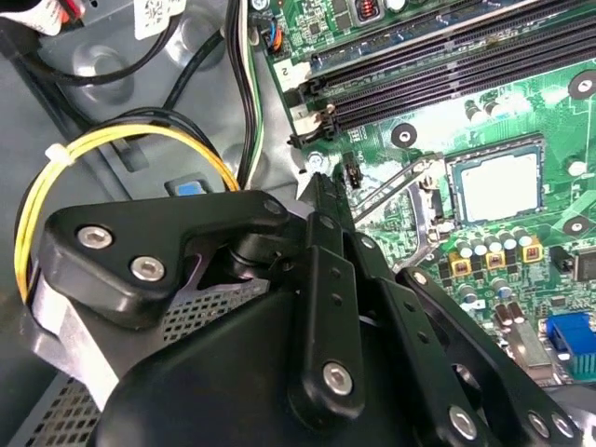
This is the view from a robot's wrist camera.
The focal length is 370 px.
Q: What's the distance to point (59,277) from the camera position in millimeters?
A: 68
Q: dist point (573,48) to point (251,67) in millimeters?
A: 129
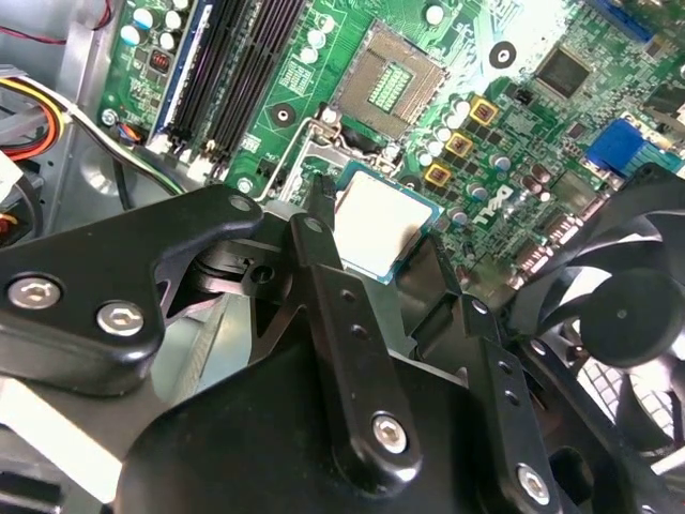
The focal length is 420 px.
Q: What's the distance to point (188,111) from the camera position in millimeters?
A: 200
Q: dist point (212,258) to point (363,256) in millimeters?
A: 67
